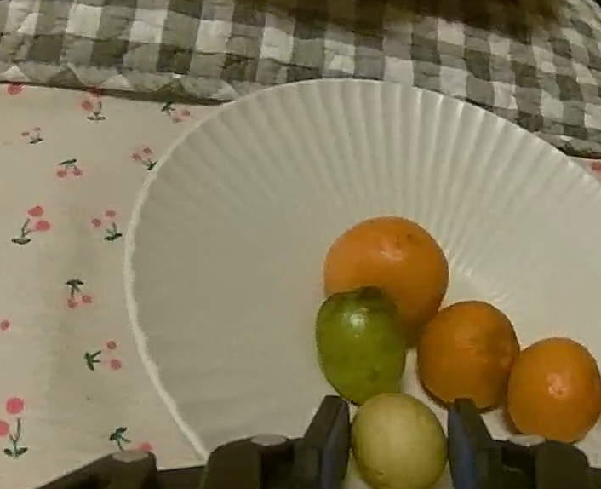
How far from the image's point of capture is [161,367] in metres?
0.159

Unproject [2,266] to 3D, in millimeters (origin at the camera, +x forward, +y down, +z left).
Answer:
(211, 7, 108)

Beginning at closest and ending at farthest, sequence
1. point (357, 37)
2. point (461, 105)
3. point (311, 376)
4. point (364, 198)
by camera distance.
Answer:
1. point (311, 376)
2. point (364, 198)
3. point (461, 105)
4. point (357, 37)

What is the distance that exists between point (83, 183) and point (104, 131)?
0.109 feet

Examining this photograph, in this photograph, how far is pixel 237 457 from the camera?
0.100 meters

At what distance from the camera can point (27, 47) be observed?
0.266m

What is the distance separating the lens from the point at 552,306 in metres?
0.243

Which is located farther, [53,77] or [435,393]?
[53,77]

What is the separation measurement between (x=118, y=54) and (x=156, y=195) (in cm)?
11.1

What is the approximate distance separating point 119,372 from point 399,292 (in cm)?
9.4

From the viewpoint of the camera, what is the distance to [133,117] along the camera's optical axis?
0.908 ft

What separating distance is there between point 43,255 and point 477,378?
15.6 cm

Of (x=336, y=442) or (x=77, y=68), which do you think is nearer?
(x=336, y=442)

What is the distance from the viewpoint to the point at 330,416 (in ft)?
0.454

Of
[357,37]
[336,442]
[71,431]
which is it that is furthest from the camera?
[357,37]

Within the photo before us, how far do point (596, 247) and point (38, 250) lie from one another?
0.224 metres

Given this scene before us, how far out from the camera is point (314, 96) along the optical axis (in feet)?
0.845

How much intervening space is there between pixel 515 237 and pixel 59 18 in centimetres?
23.0

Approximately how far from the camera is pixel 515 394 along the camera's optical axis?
186 millimetres

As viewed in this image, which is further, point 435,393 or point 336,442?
point 435,393

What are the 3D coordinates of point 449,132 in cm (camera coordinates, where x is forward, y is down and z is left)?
(27.3, -5.0, -6.5)

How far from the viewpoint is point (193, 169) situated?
0.215 m

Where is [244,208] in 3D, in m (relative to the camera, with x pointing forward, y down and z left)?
(0.223, -0.013, 0.020)
